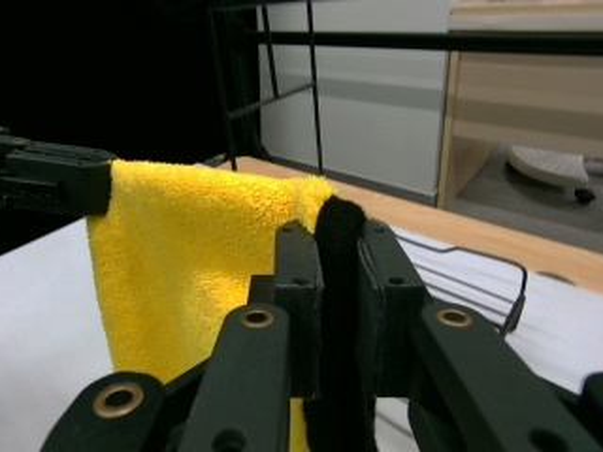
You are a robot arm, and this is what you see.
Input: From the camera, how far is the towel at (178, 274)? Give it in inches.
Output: 6.9 inches
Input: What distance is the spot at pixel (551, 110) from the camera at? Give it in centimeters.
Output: 126.9 centimeters
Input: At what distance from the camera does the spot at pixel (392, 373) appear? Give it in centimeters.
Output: 7.7 centimeters
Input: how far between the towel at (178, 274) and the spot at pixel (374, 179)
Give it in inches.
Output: 64.5 inches
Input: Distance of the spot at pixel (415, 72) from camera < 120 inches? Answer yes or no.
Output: yes
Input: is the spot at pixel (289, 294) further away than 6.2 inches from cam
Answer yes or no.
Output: no
